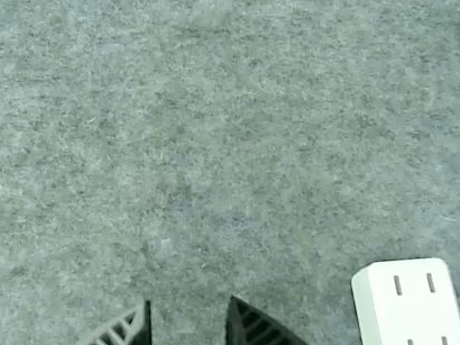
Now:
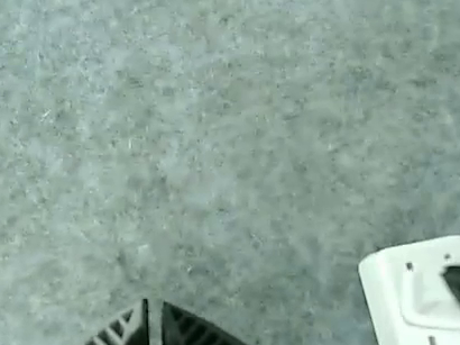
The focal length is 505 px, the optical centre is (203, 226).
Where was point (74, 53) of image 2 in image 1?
[121, 74]
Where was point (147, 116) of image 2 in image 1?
[179, 133]
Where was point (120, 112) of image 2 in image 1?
[156, 127]
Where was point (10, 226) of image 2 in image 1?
[49, 210]
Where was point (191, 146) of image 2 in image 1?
[215, 163]
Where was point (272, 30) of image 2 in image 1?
[293, 77]
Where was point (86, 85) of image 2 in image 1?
[129, 101]
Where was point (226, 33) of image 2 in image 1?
[253, 74]
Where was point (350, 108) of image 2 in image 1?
[355, 148]
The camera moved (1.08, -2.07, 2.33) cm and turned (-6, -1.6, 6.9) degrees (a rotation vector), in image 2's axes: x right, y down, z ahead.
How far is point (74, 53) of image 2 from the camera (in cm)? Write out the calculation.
In image 1: (121, 74)
Lens distortion: small
With the camera's turn undone = (121, 74) rotated by (6, 1.6, -6.9) degrees = (111, 26)
Disparity in x = 111 - 74 = 37 px
Pixels from centre = 111 - 203 = -92 px
Depth = (focal length × move right - pixels from centre × move ahead) / disparity = (505 × 1.08 - (-92) × 2.33) / 37 = (545.4 - (-214.36)) / 37 = 759.76 / 37 = 20.5 cm
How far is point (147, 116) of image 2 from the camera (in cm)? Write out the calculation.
In image 1: (179, 133)
Lens distortion: small
With the camera's turn undone = (179, 133) rotated by (6, 1.6, -6.9) degrees = (178, 80)
Disparity in y = 80 - 116 = -36 px
Pixels from centre = 80 - 226 = -146 px
Depth = (focal length × move down - pixels from centre × move ahead) / disparity = (505 × (-2.07) - (-146) × 2.33) / (-36) = (-1045.35 - (-340.18)) / (-36) = -705.17 / (-36) = 19.6 cm
